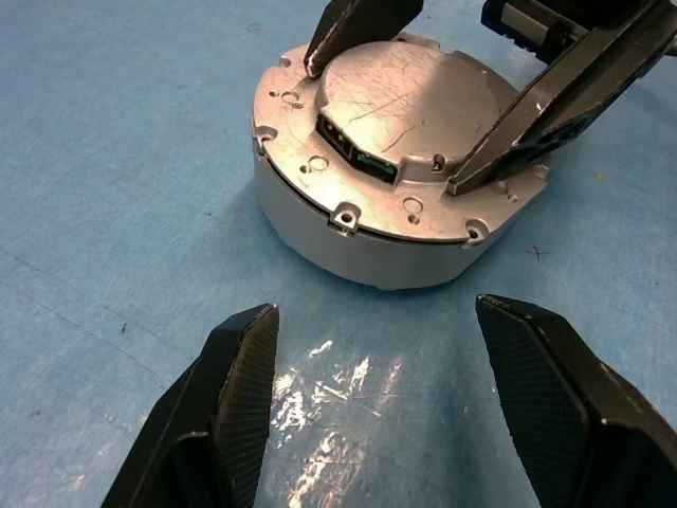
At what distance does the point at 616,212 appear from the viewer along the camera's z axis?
0.17 metres

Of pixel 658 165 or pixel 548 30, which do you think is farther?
pixel 658 165

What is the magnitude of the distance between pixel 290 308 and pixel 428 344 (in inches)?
1.67

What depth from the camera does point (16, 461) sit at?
9.7cm

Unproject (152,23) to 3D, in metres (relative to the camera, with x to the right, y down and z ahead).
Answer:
(-0.100, -0.125, 0.217)

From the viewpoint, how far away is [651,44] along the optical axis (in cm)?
10.1

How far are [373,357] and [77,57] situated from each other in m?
0.20

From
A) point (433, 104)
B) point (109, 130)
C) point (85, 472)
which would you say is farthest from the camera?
point (109, 130)

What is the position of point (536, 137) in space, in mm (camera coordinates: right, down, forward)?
(49, -31, 104)

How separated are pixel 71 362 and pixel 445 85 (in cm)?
13.5

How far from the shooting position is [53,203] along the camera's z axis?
0.466 ft

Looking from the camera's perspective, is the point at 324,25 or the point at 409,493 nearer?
the point at 409,493

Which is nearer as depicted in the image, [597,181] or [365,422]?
[365,422]

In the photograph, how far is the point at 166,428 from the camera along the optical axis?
0.06m

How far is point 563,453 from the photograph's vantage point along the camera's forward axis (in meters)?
0.07

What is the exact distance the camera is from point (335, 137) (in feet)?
0.37

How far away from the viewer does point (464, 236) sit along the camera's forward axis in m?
0.10

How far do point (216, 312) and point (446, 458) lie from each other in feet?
0.24

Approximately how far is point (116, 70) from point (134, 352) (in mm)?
145

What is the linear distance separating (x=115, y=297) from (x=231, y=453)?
0.255 ft

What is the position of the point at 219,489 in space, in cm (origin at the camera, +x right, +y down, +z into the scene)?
(-1.9, 3.6, 6.5)

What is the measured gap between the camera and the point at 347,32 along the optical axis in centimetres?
12.9

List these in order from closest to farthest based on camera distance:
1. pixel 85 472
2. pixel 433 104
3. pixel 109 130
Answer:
pixel 85 472
pixel 433 104
pixel 109 130
